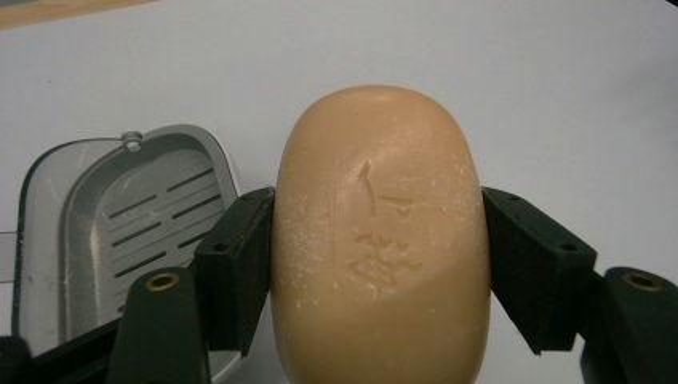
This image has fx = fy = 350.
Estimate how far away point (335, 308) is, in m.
0.071
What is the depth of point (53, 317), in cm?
13.5
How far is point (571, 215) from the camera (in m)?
0.226
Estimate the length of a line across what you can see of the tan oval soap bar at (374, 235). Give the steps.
Real size ≈ 4.9 cm
Edge pixels: (274, 235), (485, 235)
Size in pixels = 485 − 274 = 211 px
